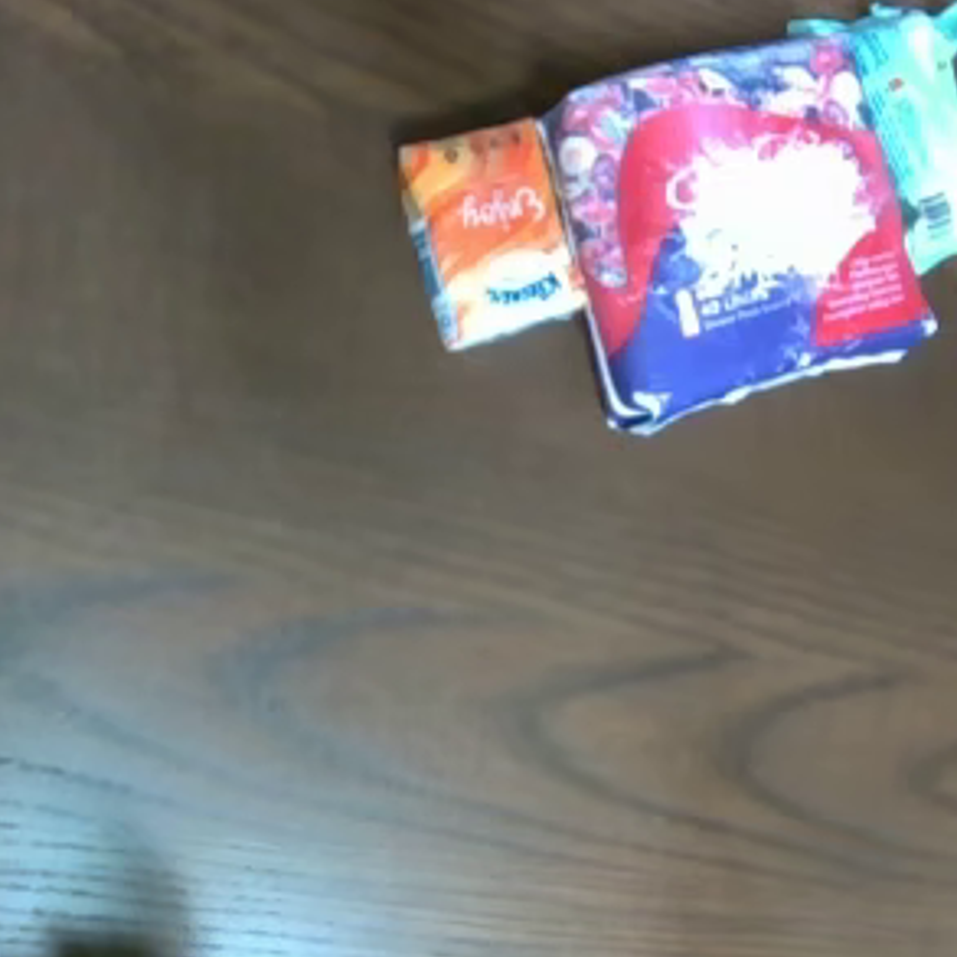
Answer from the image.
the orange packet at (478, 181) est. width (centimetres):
5.4
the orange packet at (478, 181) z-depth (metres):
0.385
